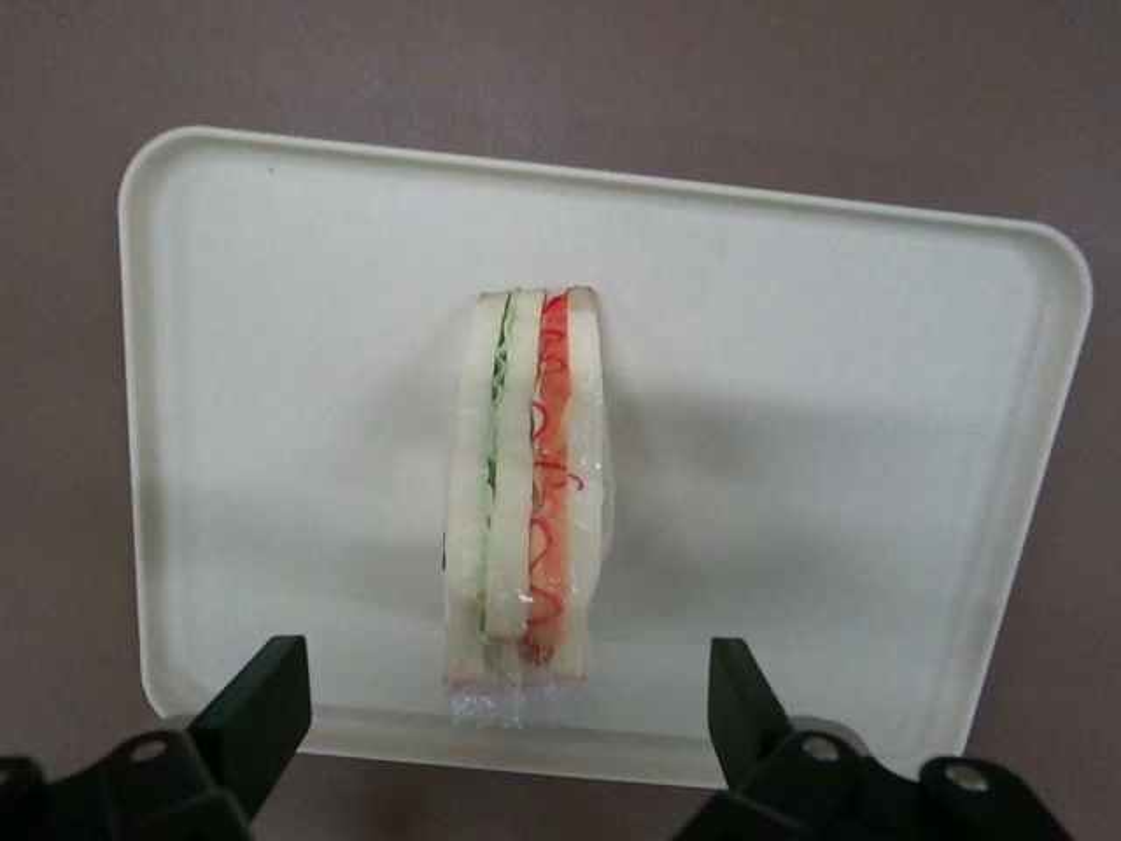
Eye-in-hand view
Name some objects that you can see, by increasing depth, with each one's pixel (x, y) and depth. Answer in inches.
1. wrapped sandwich: [531, 498], 8.7 in
2. white tray: [836, 421], 11.3 in

